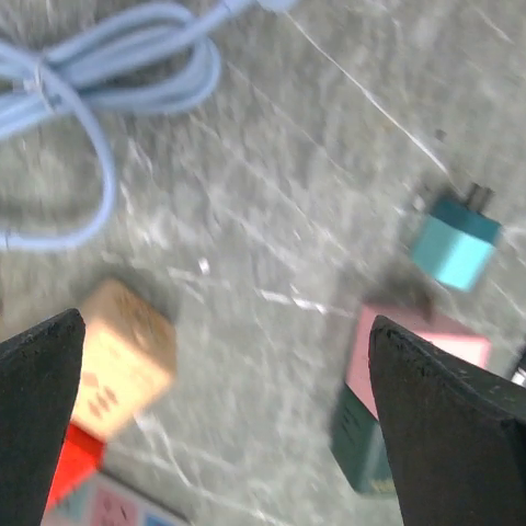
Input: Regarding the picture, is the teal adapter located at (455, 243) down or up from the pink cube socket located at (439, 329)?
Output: up
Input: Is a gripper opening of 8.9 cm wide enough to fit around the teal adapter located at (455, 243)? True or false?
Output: true
